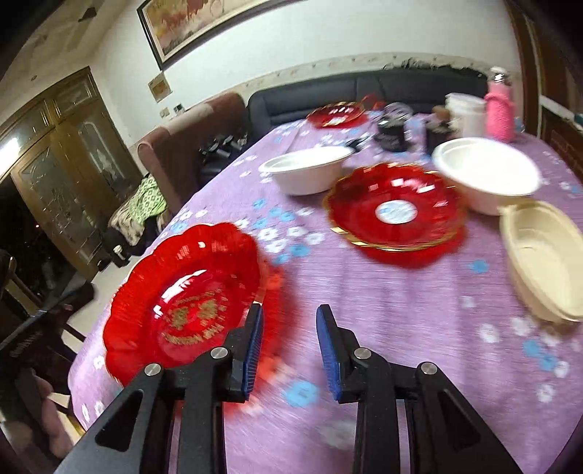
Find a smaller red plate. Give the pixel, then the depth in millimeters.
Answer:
[395,212], 240 millimeters

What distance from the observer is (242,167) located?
457 millimetres

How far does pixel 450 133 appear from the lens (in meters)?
0.263

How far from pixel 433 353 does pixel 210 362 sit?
0.152 meters

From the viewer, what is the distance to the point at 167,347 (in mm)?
195

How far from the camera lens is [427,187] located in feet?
0.766

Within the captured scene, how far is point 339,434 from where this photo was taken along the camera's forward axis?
11.2 centimetres

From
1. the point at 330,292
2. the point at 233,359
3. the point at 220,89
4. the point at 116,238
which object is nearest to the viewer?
the point at 233,359

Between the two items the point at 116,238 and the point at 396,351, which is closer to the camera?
the point at 396,351

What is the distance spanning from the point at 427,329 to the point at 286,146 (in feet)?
1.563

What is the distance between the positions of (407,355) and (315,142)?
469 mm

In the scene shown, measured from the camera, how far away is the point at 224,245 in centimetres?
24.2

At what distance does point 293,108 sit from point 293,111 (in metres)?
0.019

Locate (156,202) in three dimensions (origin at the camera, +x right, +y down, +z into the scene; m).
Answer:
(-0.970, -0.360, 1.413)

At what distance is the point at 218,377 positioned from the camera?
6.7cm

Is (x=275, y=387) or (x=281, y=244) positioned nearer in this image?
(x=275, y=387)

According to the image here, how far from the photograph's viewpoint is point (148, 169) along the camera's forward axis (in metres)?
1.132

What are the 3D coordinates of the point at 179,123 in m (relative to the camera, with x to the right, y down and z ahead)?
(-0.679, -0.803, 1.111)

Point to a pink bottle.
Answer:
[499, 109]
